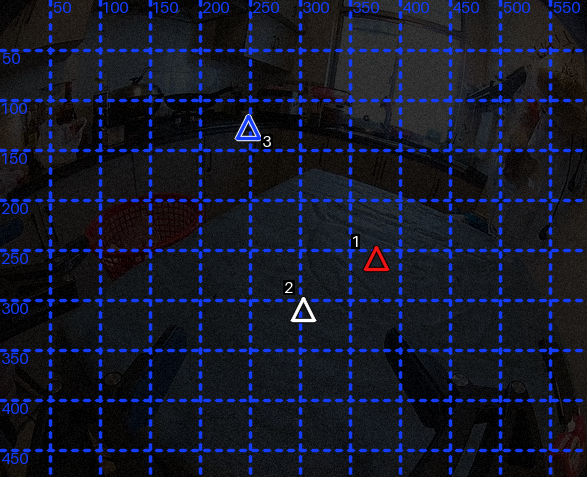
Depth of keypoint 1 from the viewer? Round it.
I'd estimate 33 centimetres.
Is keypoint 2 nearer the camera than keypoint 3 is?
Yes
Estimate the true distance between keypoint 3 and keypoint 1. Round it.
The distance is about 119 centimetres.
